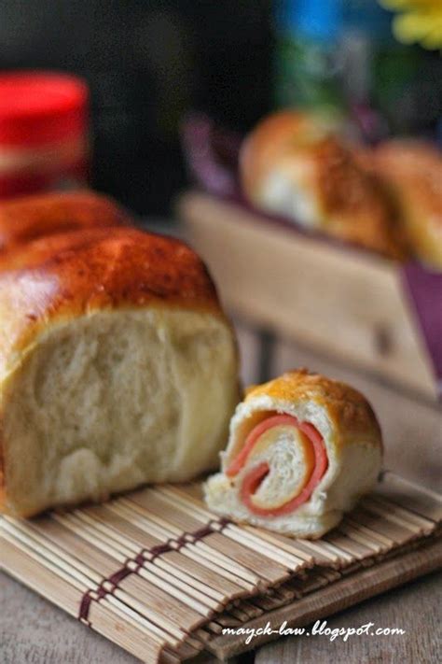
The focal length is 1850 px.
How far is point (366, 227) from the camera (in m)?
0.842
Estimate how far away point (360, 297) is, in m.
0.833
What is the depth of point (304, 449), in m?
0.611
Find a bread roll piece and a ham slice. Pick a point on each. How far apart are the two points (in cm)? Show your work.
Bread roll piece: pixel (297, 456), depth ≈ 61.2 cm
Ham slice: pixel (265, 468), depth ≈ 62.0 cm
Offset across the image ≈ 1.2 cm
Depth offset = 62.0 - 61.2 = 0.8 cm
Total distance = sqrt(offset across the image^2 + depth offset^2) = sqrt(1.2^2 + 0.8^2) = 1.4 cm
